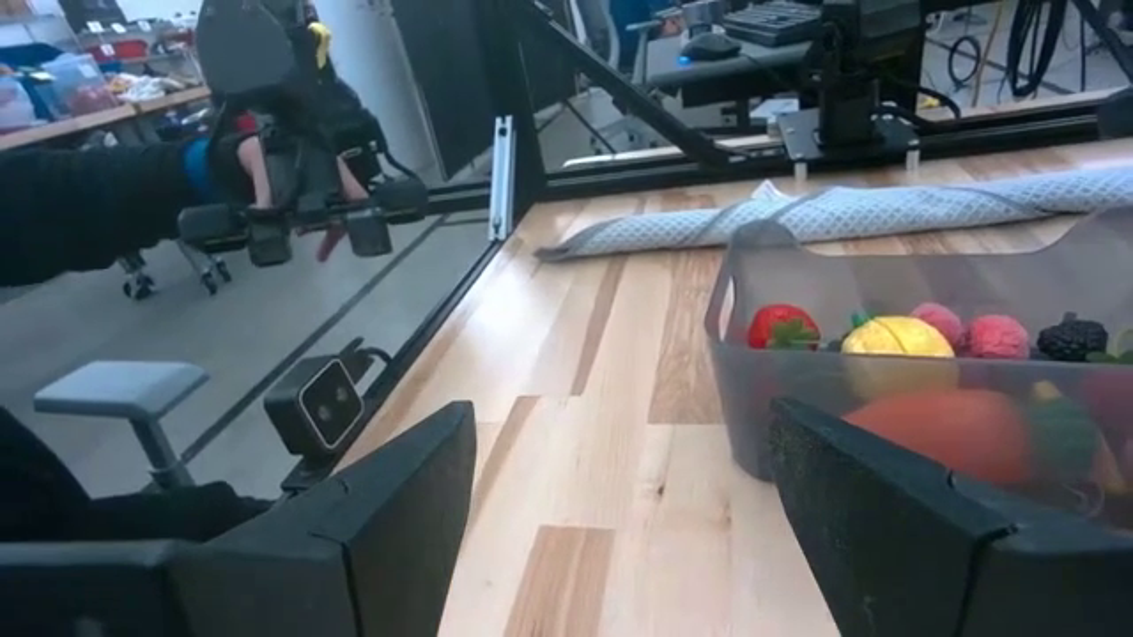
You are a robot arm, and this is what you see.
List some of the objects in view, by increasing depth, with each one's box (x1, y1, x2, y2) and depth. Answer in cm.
- orange toy vegetable: [844, 389, 1034, 485], 21.5 cm
- yellow toy fruit: [843, 317, 960, 400], 26.1 cm
- gray plastic bin: [705, 209, 1133, 485], 27.8 cm
- black toy blackberry: [1037, 313, 1108, 363], 28.6 cm
- pink toy raspberry: [967, 315, 1030, 359], 29.4 cm
- pink toy raspberry: [910, 303, 965, 350], 30.5 cm
- red toy strawberry: [747, 304, 820, 350], 31.6 cm
- black square camera: [264, 357, 365, 458], 33.2 cm
- gray patterned cloth: [536, 168, 1133, 262], 46.8 cm
- gray stool: [34, 361, 207, 488], 65.3 cm
- black computer mouse: [680, 32, 740, 62], 98.1 cm

